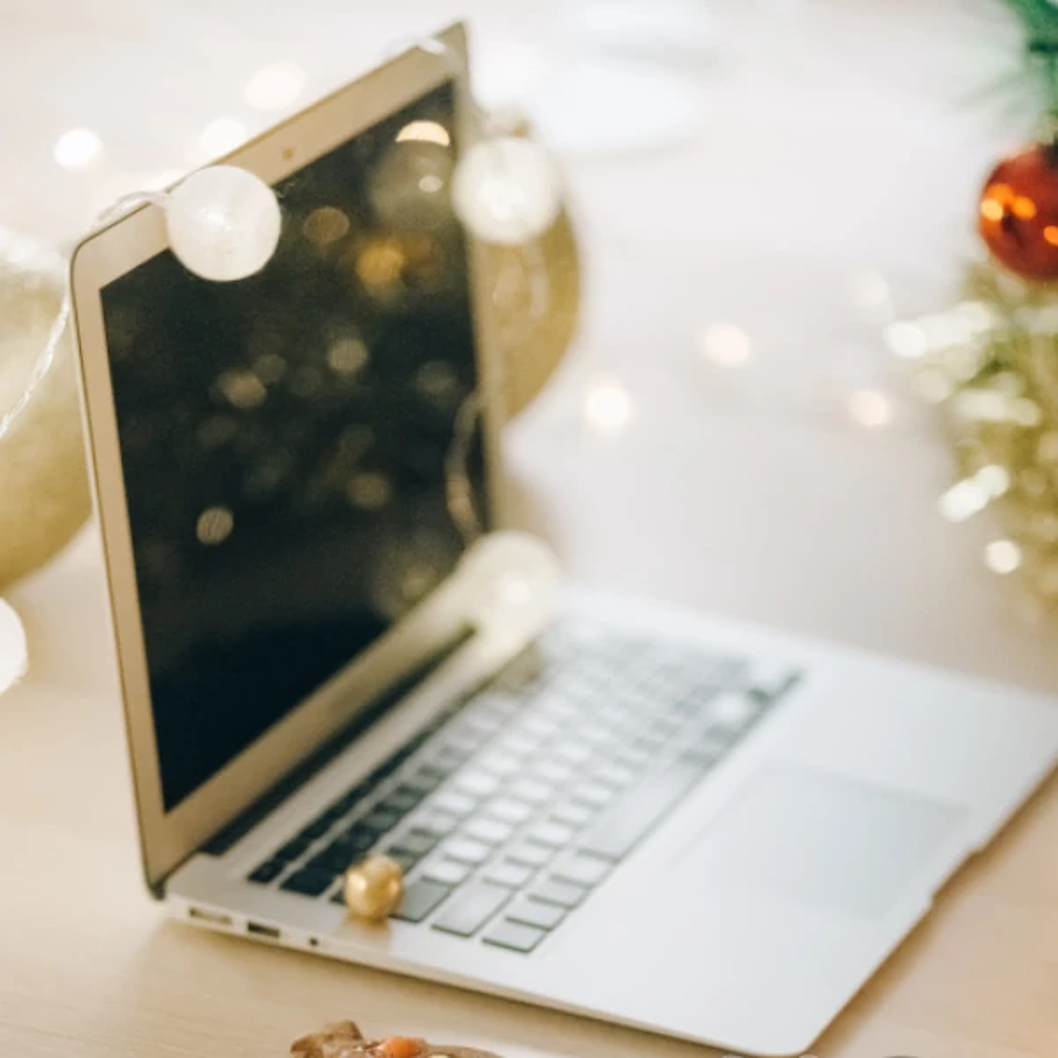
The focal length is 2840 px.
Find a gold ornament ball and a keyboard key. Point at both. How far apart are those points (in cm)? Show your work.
Gold ornament ball: at (374, 887), depth ≈ 95.3 cm
Keyboard key: at (640, 810), depth ≈ 102.0 cm
Difference across the image ≈ 9.4 cm
Depth difference = 102.0 - 95.3 = 6.7 cm
Distance = √(difference across the image² + depth difference²) = √(9.4² + 6.7²) = 11.5 cm
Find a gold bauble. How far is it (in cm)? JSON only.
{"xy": [533, 311], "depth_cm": 119.2}
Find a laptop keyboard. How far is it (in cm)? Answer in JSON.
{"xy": [535, 782], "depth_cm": 103.4}
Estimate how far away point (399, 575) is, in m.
1.103
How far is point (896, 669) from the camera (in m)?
1.101
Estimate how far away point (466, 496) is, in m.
1.155
